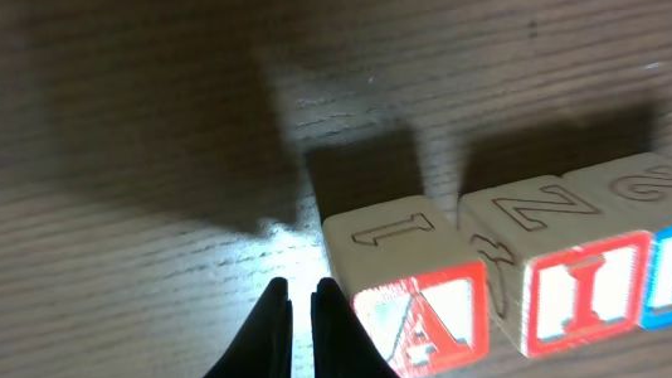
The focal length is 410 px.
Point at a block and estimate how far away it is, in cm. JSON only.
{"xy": [409, 271], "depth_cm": 8.5}
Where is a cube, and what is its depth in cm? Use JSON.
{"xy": [643, 183], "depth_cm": 10.4}
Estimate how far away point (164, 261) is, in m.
0.106
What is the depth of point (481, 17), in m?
0.095
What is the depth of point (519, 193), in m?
0.107
